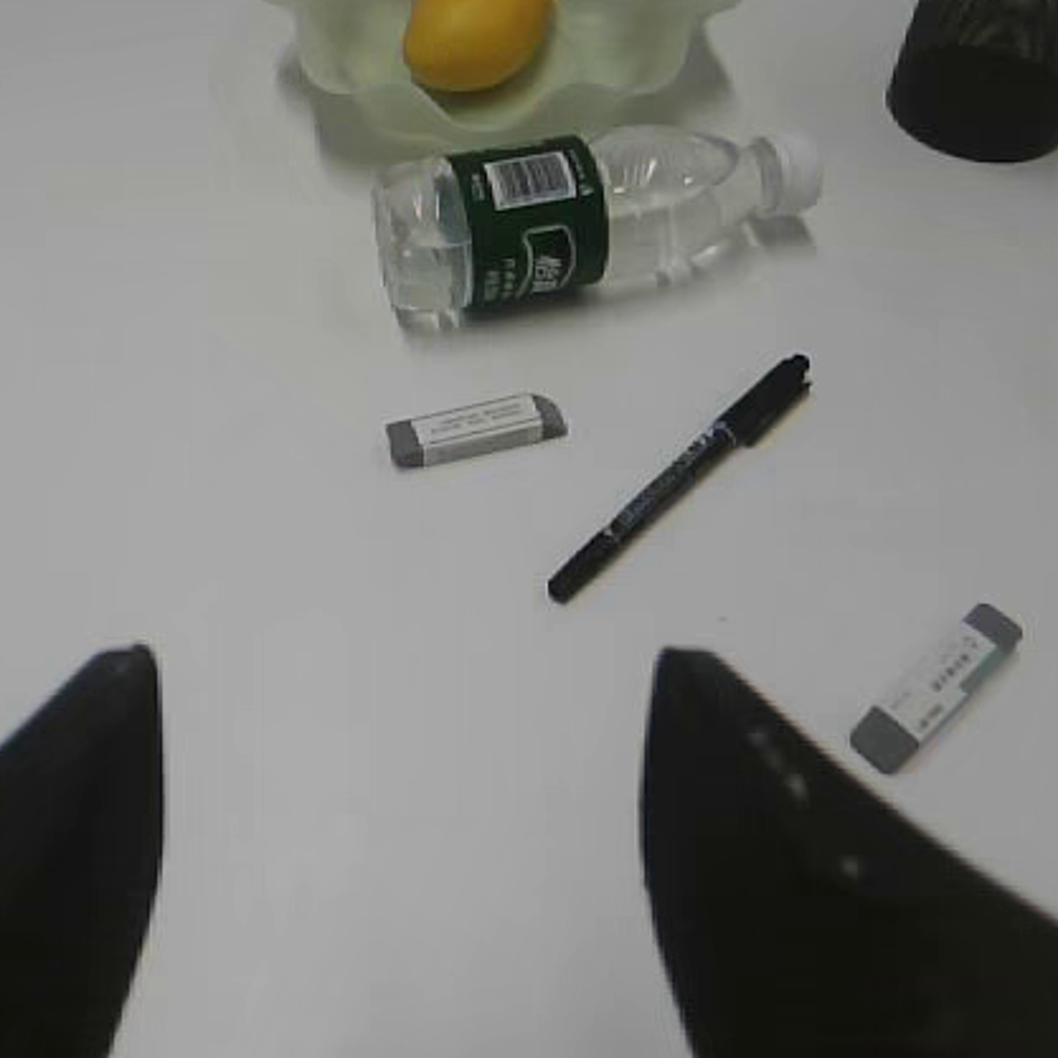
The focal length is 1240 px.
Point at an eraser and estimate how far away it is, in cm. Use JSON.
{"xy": [490, 424], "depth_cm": 44.7}
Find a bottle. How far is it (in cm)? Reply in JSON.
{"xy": [498, 227], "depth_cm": 45.7}
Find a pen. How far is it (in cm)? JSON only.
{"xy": [744, 422], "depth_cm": 44.4}
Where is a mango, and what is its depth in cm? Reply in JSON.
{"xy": [480, 11], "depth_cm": 55.3}
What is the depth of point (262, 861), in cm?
35.5
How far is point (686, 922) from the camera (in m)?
0.105
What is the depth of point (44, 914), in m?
0.085
